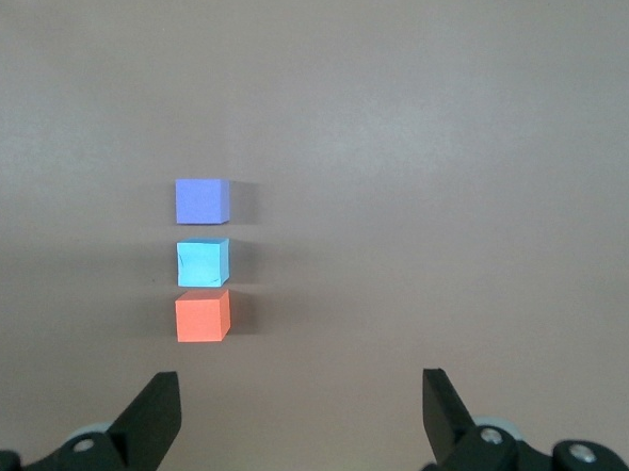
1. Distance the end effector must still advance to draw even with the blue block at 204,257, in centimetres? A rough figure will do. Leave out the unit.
40
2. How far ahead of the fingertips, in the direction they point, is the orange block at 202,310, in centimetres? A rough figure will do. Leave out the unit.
40
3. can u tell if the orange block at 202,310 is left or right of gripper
left
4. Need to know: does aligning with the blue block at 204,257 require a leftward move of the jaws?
yes
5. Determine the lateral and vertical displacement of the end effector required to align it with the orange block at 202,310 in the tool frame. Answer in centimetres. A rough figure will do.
left by 16 / down by 10
